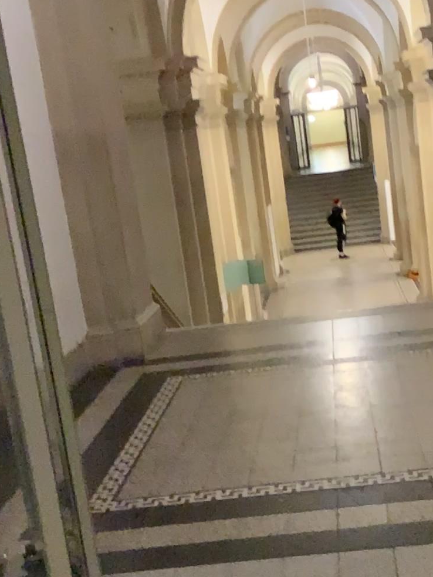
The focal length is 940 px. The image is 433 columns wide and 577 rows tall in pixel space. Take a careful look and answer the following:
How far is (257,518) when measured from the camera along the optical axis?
148 inches

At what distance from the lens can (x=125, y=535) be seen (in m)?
3.70

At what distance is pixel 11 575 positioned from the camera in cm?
350

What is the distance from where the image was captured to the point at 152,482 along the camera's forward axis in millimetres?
4248

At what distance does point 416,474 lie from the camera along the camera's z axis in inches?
156

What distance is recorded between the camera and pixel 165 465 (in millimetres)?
4461
